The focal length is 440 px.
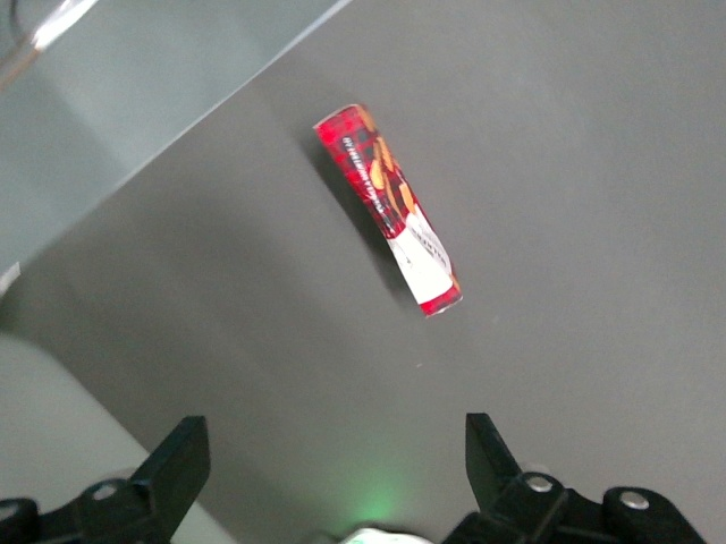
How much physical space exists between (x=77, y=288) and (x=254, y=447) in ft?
1.051

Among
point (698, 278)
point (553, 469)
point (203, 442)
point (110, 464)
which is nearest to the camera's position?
point (203, 442)

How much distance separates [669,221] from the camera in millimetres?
491

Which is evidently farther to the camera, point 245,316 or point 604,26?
point 245,316

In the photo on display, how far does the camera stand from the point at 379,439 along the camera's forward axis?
0.612m

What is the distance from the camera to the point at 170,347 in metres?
0.585

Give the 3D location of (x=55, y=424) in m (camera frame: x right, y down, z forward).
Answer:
(-0.456, 0.215, 0.641)

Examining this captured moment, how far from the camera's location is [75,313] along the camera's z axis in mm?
578

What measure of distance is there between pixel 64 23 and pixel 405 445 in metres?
0.645

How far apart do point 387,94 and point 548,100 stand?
0.168 metres

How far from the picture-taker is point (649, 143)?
46.5cm

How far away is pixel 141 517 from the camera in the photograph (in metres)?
0.091

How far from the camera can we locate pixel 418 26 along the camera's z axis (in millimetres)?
442

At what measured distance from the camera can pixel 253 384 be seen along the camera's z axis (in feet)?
1.955

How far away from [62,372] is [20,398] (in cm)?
8.6

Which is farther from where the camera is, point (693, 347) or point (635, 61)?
point (693, 347)

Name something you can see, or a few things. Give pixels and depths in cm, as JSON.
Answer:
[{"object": "red cookie box", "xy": [388, 209], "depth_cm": 39.6}]

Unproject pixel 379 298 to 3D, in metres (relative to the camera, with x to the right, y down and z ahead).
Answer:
(0.016, 0.025, 0.542)
